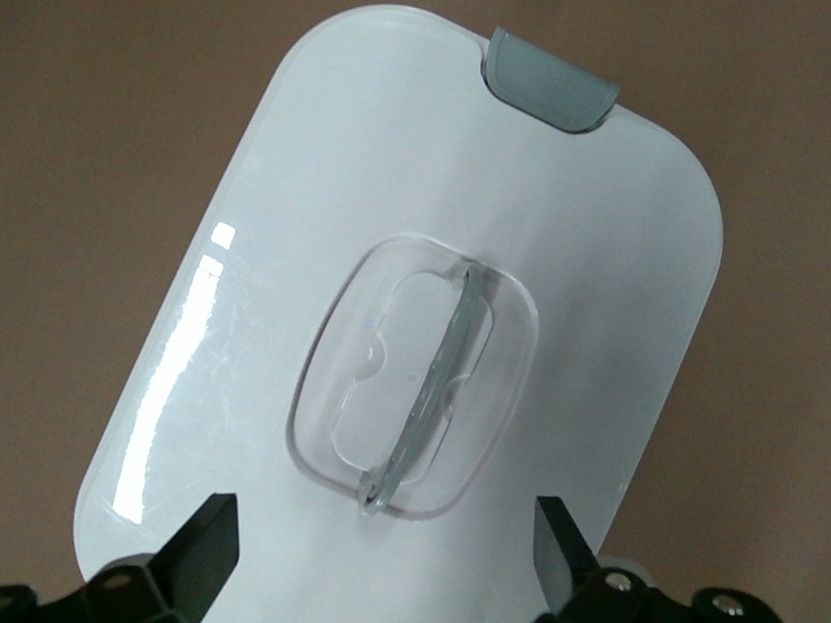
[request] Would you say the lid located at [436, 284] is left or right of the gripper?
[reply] right
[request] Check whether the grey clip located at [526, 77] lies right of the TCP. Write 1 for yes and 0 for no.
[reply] 1
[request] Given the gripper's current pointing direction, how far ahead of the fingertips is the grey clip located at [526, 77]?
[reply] 8.1 cm
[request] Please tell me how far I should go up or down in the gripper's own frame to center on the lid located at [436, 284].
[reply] 7.1 cm up
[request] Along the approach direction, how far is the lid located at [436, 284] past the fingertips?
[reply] 7.4 cm
